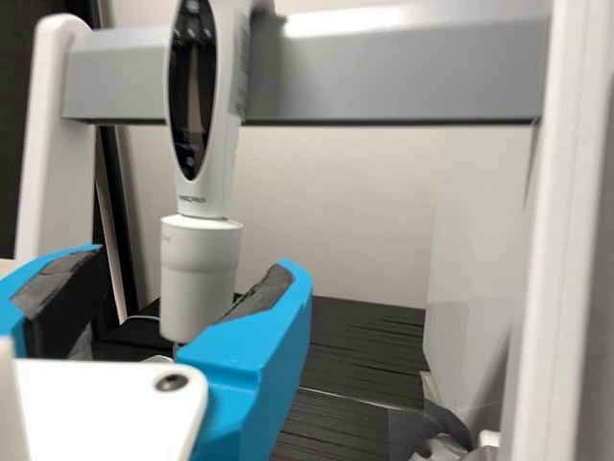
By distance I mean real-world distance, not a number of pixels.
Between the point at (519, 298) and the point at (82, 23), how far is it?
28.5 cm
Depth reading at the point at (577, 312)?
15.1 cm
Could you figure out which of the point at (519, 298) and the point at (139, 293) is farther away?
The point at (139, 293)
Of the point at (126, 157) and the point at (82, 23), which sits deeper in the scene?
The point at (126, 157)
